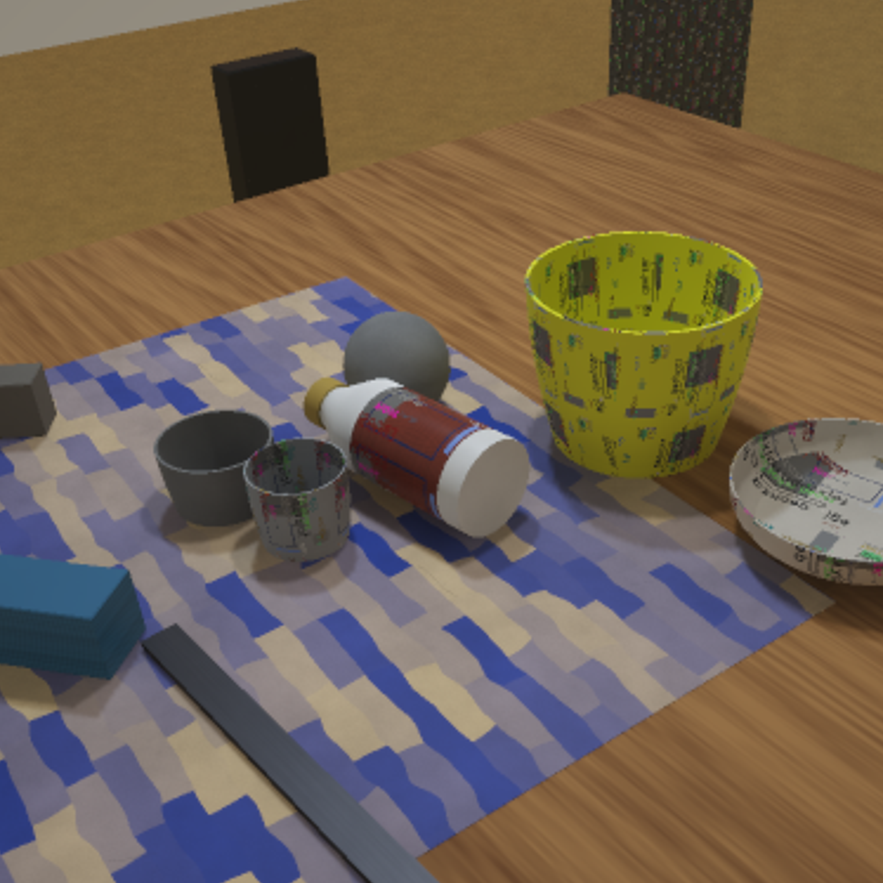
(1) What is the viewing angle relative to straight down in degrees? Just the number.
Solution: 57
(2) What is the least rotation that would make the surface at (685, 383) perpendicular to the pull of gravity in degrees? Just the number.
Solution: 83
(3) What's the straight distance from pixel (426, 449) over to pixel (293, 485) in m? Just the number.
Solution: 0.085
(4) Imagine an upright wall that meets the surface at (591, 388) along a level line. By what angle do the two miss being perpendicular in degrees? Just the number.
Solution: 82
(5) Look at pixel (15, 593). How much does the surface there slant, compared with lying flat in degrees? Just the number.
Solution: 0
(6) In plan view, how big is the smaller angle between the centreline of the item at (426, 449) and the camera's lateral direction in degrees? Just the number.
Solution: 45
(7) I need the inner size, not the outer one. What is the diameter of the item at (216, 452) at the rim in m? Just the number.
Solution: 0.061
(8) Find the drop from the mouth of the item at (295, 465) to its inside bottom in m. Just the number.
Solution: 0.039
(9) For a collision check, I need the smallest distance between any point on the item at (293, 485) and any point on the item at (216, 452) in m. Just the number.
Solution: 0.004
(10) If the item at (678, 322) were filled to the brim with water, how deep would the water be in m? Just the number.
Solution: 0.099
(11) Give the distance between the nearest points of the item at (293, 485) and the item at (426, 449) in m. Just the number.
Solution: 0.015
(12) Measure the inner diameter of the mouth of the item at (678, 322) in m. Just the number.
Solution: 0.129
